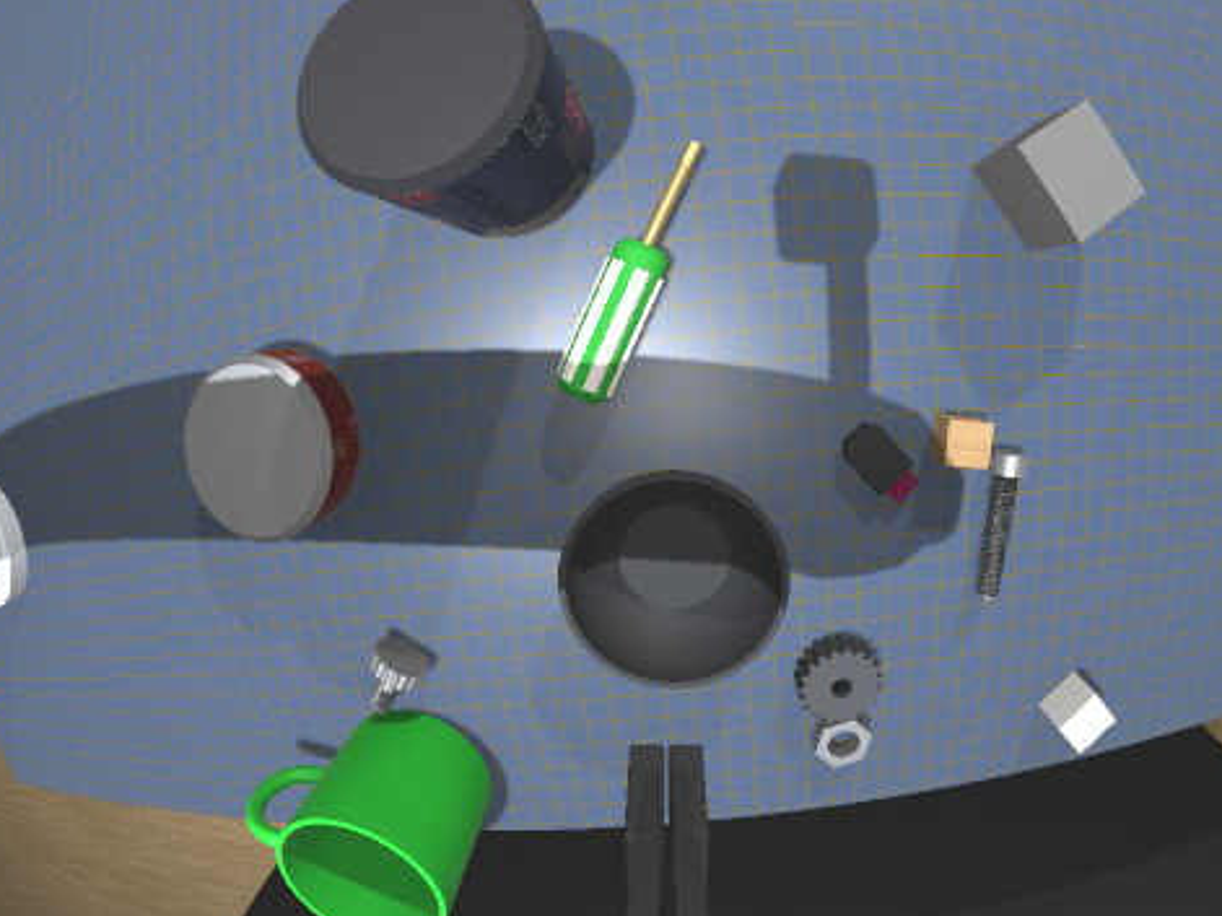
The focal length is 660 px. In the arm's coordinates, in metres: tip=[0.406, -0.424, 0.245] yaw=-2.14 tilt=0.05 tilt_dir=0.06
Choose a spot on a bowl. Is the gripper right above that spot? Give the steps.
Bowl: pixel (673, 579)
Spot straight below the gripper: (675, 544)
Gap right in the image ≈ -0.001 m
Gap up in the image ≈ -0.016 m
Image right, in the arm's axes = (cos(yaw), sin(yaw)) = (cos(-2.14), sin(-2.14)) = (-0.539, -0.842)
Image up, in the arm's axes = (-sin(yaw), cos(yaw)) = (0.842, -0.539)
Move = gap right × image right + gap up × image up = -0.001 × (-0.539, -0.842) + (-0.016) × (0.842, -0.539) = (-0.013, 0.009) m
Target = tip + move = (0.406, -0.424) + (-0.013, 0.009) = (0.393, -0.415) m
Distance to move = √((-0.013)² + 0.009²) = 0.016 m
Lined up (within 0.02 m)? 0.016 < 0.02, so yes
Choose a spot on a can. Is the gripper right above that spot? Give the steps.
Can: pixel (447, 102)
Spot straight below the gripper: (675, 544)
Gap right in the image ≈ -0.056 m
Gap up in the image ≈ 0.155 m
Image right, in the arm's axes = (cos(yaw), sin(yaw)) = (cos(-2.14), sin(-2.14)) = (-0.539, -0.842)
Image up, in the arm's axes = (-sin(yaw), cos(yaw)) = (0.842, -0.539)
Move = gap right × image right + gap up × image up = -0.056 × (-0.539, -0.842) + 0.155 × (0.842, -0.539) = (0.161, -0.036) m
Target = tip + move = (0.406, -0.424) + (0.161, -0.036) = (0.567, -0.460) m
Distance to move = √(0.161² + (-0.036)²) = 0.165 m
Lined up (within 0.02 m)? 0.165 ≥ 0.02, so no
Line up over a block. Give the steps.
Block: pixel (961, 442)
Spot straight below the gripper: (675, 544)
Gap right in the image ≈ 0.119 m
Gap up in the image ≈ 0.050 m
Image right, in the arm's axes = (cos(yaw), sin(yaw)) = (cos(-2.14), sin(-2.14)) = (-0.539, -0.842)
Image up, in the arm's axes = (-sin(yaw), cos(yaw)) = (0.842, -0.539)
Move = gap right × image right + gap up × image up = 0.119 × (-0.539, -0.842) + 0.050 × (0.842, -0.539) = (-0.022, -0.127) m
Target = tip + move = (0.406, -0.424) + (-0.022, -0.127) = (0.384, -0.551) m
Distance to move = √((-0.022)² + (-0.127)²) = 0.129 m
Lined up before the move (within 0.02 m)? 0.129 ≥ 0.02, so no
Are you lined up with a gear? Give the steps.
Gear: pixel (839, 665)
Spot straight below the gripper: (675, 544)
Gap right in the image ≈ 0.074 m
Gap up in the image ≈ -0.052 m
Image right, in the arm's axes = (cos(yaw), sin(yaw)) = (cos(-2.14), sin(-2.14)) = (-0.539, -0.842)
Image up, in the arm's axes = (-sin(yaw), cos(yaw)) = (0.842, -0.539)
Move = gap right × image right + gap up × image up = 0.074 × (-0.539, -0.842) + (-0.052) × (0.842, -0.539) = (-0.084, -0.034) m
Target = tip + move = (0.406, -0.424) + (-0.084, -0.034) = (0.322, -0.458) m
Distance to move = √((-0.084)² + (-0.034)²) = 0.091 m
Lined up (within 0.02 m)? 0.091 ≥ 0.02, so no
